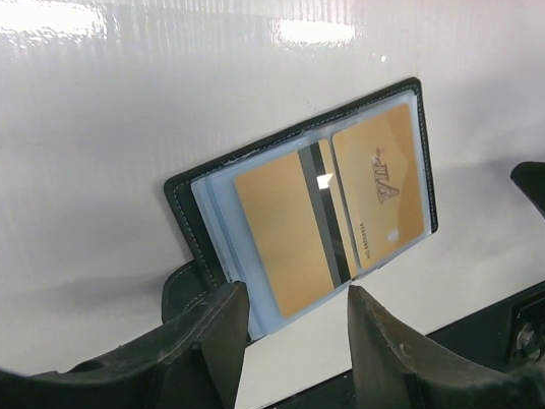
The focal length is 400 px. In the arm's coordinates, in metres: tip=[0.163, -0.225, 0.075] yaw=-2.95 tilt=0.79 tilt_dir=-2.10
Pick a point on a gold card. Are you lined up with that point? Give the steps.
Gold card: at (374, 150)
Spot straight below the gripper: (236, 248)
Offset right in the picture ≈ 0.083 m
Offset up in the picture ≈ 0.043 m
Picture right, in the arm's axes = (cos(yaw), sin(yaw)) = (cos(-2.95), sin(-2.95)) = (-0.982, -0.190)
Picture up, in the arm's axes = (-sin(yaw), cos(yaw)) = (0.190, -0.982)
Move = offset right × picture right + offset up × picture up = 0.083 × (-0.982, -0.190) + 0.043 × (0.190, -0.982) = (-0.073, -0.058) m
Target = tip + move = (0.163, -0.225) + (-0.073, -0.058) = (0.090, -0.283) m
Distance to move = √((-0.073)² + (-0.058)²) = 0.093 m
Lined up (within 0.02 m)? 0.093 ≥ 0.02, so no
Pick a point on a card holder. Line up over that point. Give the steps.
Card holder: at (299, 212)
Spot straight below the gripper: (236, 248)
Offset right in the picture ≈ 0.034 m
Offset up in the picture ≈ 0.014 m
Picture right, in the arm's axes = (cos(yaw), sin(yaw)) = (cos(-2.95), sin(-2.95)) = (-0.982, -0.190)
Picture up, in the arm's axes = (-sin(yaw), cos(yaw)) = (0.190, -0.982)
Move = offset right × picture right + offset up × picture up = 0.034 × (-0.982, -0.190) + 0.014 × (0.190, -0.982) = (-0.031, -0.020) m
Target = tip + move = (0.163, -0.225) + (-0.031, -0.020) = (0.132, -0.245) m
Distance to move = √((-0.031)² + (-0.020)²) = 0.037 m
Lined up before the move (within 0.02 m)? 0.037 ≥ 0.02, so no
